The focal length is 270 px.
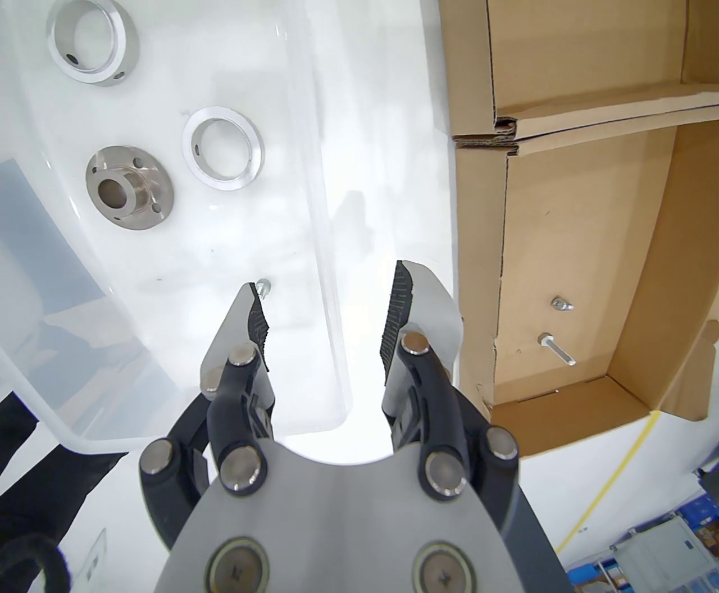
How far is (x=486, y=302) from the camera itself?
196mm

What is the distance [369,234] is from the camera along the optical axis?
8.50 inches

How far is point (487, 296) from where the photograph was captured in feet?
0.630

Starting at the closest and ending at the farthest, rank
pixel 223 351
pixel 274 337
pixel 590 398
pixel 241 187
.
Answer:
pixel 223 351 < pixel 241 187 < pixel 274 337 < pixel 590 398

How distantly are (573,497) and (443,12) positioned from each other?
3591 mm

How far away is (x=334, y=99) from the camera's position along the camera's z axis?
0.556 ft

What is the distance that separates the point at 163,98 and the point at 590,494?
378.3cm

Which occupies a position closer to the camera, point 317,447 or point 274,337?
point 274,337

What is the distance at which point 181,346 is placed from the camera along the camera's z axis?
0.254 m

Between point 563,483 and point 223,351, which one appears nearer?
point 223,351

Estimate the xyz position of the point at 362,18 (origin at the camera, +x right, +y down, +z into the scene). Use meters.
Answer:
(0.010, -0.157, 0.150)

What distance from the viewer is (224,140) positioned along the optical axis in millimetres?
176

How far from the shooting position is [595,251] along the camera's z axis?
240 millimetres

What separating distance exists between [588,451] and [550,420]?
8.053 ft

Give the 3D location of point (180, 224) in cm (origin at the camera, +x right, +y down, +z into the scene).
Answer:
(-12.3, -4.5, 20.0)

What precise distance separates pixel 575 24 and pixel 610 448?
2893mm

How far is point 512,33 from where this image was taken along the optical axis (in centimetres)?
15.6

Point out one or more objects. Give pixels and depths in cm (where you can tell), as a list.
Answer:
- rings [92, 42]
- small bolt [263, 287]
- small nut [561, 305]: 25.6 cm
- clear plastic tray [330, 213]
